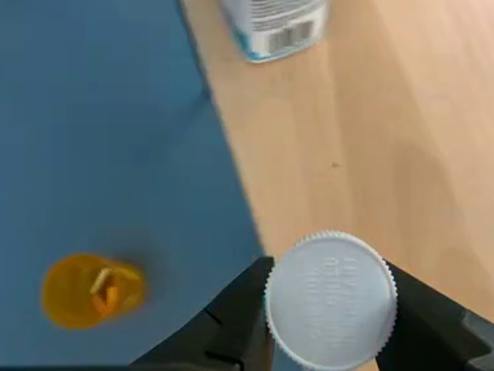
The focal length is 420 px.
Please work out how wide the white cap near (332, 286) is. Use centimeters. Answer in JSON.
=> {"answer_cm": 2.5}
What distance is the white bottle near (274, 9) from the camera at? Use centimeters. Answer in JSON.
=> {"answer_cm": 14.2}
Please report the distance between the lens and the white cap near (332, 286). Use centimeters. Answer in JSON.
=> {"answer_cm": 7.7}
